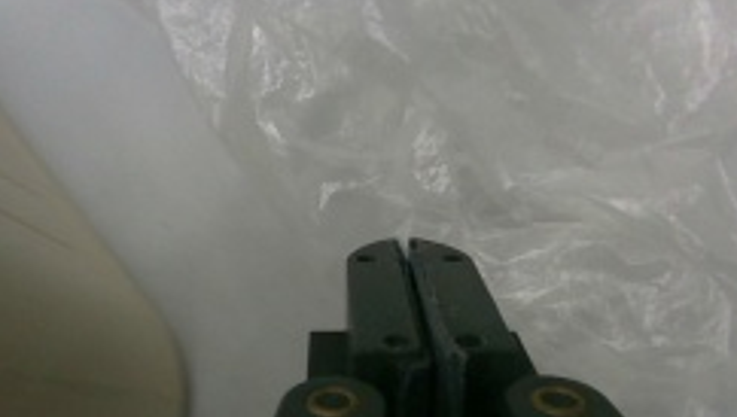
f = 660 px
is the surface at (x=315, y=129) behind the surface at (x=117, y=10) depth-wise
No
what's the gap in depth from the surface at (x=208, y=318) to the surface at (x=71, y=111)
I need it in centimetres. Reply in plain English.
My estimate is 3 cm.
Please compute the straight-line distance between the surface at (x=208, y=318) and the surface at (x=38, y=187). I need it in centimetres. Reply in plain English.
Best guess: 5 cm.
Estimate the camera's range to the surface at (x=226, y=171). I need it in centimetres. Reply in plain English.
Close to 15 cm.
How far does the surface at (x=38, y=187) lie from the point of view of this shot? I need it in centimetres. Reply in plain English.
About 14 cm from the camera.
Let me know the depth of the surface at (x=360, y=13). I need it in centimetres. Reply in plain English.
About 15 cm from the camera.
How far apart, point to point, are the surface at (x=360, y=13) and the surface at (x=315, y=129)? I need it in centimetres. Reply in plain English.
It's about 3 cm.
